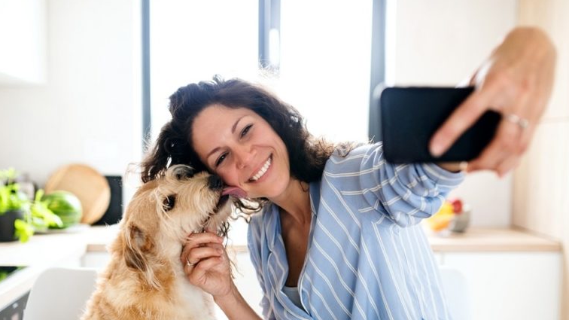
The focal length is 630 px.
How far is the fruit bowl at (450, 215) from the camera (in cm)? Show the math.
Opposite edges: (426, 220), (469, 220)
Physical span ≈ 23.2 cm
Span in the image = 469 − 426 = 43 px
Depth = focal length × physical span / span in the image = 630 × 23.2 / 43 = 339.9 cm
